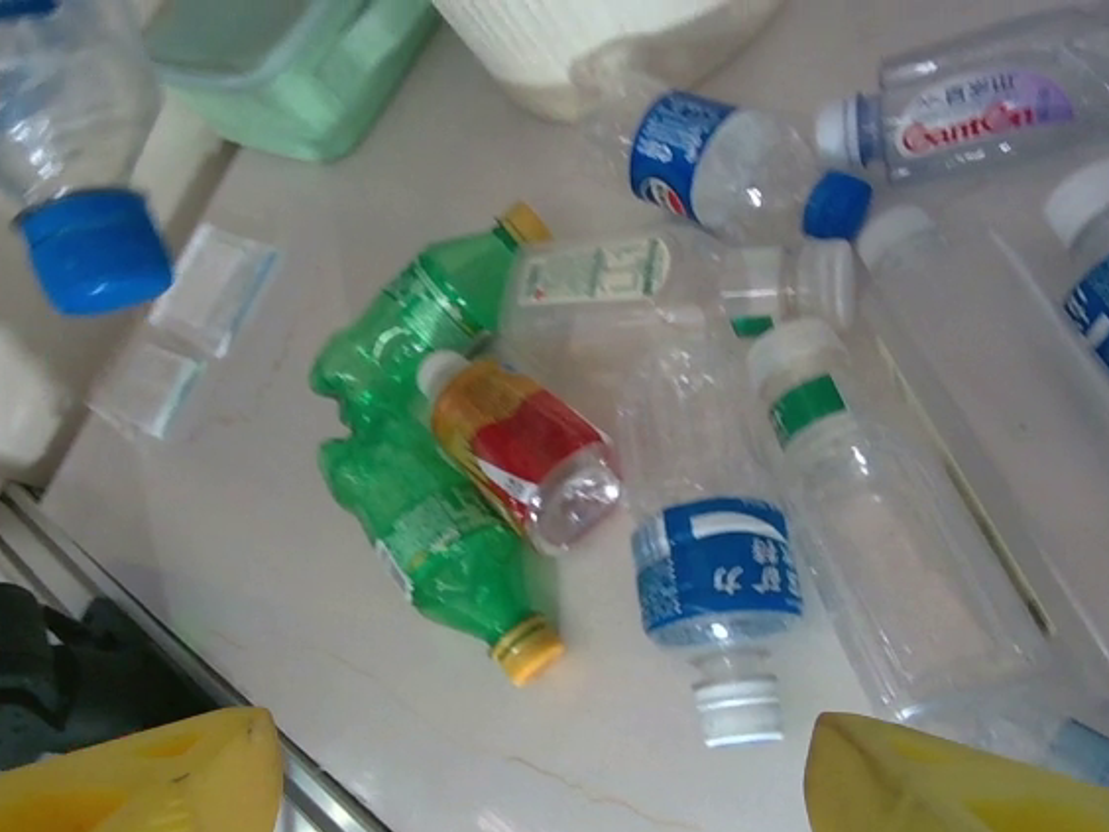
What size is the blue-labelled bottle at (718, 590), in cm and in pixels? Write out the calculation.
True size ≈ 16.4 cm
Edge pixels: (678, 349), (744, 743)
Size in the image = √((744 − 678)² + (743 − 349)²) = 399 px
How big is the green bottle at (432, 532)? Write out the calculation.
True size ≈ 15.7 cm
Edge pixels: (350, 437), (547, 665)
Size in the image = √((547 − 350)² + (665 − 437)²) = 301 px
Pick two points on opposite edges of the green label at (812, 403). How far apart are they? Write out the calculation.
True size ≈ 2.8 cm
Edge pixels: (773, 426), (836, 390)
Size in the image = √((836 − 773)² + (426 − 390)²) = 73 px
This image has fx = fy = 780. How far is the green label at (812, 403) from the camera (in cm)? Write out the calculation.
Depth = focal length × true size ÷ size in the image = 780 × 2.8 ÷ 73 = 29.9 cm
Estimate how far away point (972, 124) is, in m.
0.316
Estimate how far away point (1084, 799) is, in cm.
7.0
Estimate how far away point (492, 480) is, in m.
0.353
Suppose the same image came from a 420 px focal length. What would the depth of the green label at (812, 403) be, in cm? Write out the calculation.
Depth = focal length × true size ÷ size in the image = 420 × 2.8 ÷ 73 = 16.1 cm
